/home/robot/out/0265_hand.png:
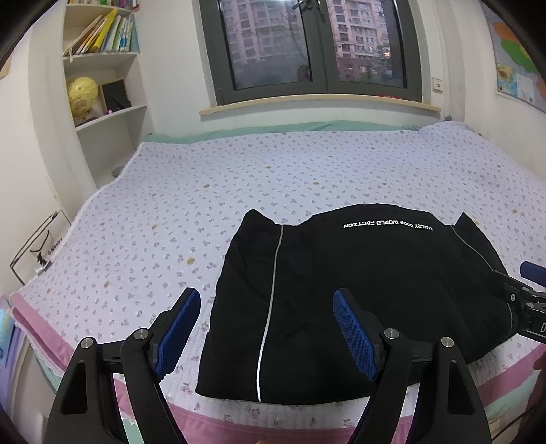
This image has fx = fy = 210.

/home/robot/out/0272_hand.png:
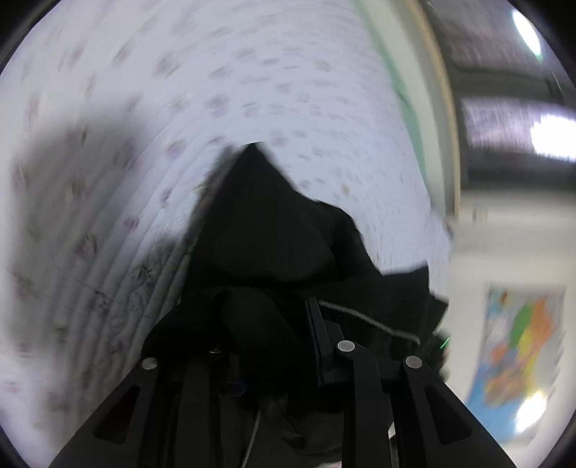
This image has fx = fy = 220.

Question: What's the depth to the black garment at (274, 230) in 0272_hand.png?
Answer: 159 mm

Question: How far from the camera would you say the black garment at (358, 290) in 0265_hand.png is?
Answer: 242 mm

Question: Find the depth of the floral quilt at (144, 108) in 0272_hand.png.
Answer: 99 mm

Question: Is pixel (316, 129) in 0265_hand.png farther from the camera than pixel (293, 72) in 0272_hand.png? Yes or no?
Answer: yes

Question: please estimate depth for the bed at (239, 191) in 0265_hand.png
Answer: 641 mm

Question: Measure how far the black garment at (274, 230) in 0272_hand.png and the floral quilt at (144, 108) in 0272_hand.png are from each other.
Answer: 125 mm

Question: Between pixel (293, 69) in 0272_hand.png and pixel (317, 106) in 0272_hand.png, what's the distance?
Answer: 60 mm

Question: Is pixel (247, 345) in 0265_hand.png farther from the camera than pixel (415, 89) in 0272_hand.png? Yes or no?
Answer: no

